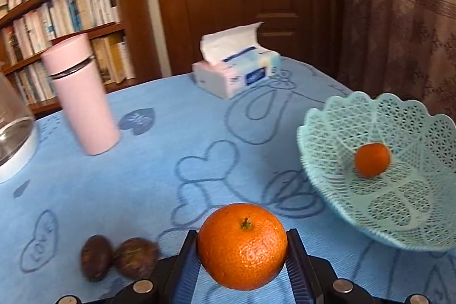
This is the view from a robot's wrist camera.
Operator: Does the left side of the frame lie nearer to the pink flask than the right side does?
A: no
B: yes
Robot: B
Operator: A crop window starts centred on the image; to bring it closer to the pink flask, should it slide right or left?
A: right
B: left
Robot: B
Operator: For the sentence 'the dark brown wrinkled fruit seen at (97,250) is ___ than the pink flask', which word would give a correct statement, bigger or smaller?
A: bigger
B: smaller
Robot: B
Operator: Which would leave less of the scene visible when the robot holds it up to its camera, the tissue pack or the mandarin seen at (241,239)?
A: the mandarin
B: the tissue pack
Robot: B
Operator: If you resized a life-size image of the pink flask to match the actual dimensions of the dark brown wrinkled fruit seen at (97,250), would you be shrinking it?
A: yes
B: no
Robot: A
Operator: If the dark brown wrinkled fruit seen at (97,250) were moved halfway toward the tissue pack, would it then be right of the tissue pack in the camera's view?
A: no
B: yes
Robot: A
